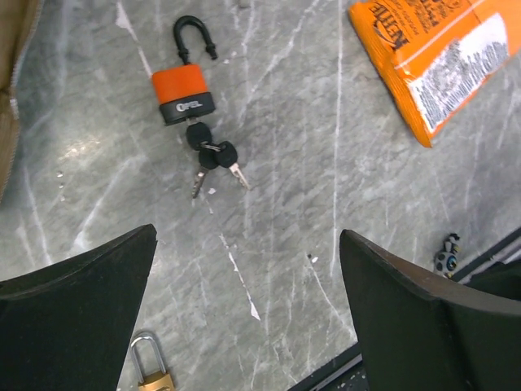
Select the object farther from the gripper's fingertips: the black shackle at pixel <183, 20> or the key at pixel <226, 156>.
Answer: the black shackle
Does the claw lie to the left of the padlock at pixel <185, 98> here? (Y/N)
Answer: N
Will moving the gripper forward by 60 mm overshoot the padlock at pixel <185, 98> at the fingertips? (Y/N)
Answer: N
